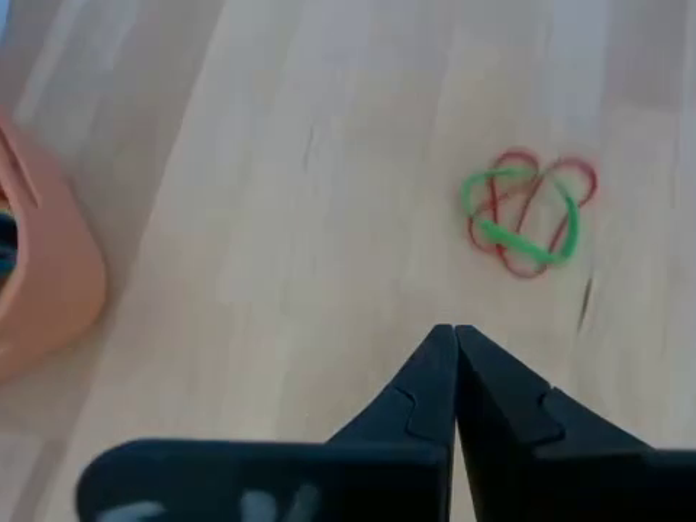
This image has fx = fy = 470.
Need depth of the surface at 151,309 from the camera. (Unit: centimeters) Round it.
25
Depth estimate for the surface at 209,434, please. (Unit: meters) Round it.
0.23
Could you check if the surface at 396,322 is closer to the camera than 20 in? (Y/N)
Y
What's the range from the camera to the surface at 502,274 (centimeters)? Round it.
24
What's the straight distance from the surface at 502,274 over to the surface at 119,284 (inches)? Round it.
8
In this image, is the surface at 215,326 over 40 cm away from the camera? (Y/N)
N
